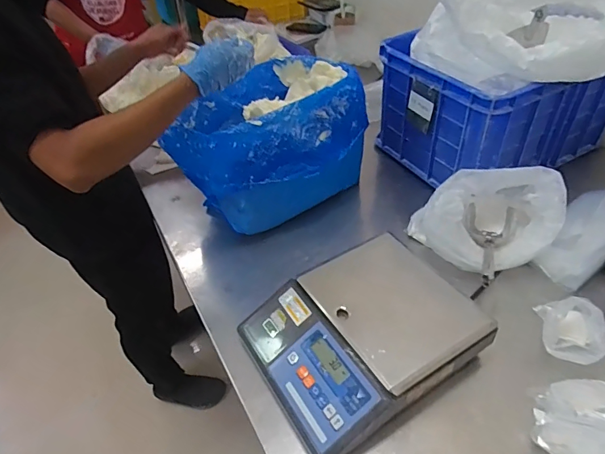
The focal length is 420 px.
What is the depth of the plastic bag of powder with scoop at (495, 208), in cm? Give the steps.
Endpoints: (409, 221), (564, 220)
Real size ≈ 29.0 cm
Apparent size = √((564 − 409)² + (221 − 220)²) = 155 px
Distance from the camera = focal length × real size / apparent size = 420 × 29.0 / 155 = 78.6 cm
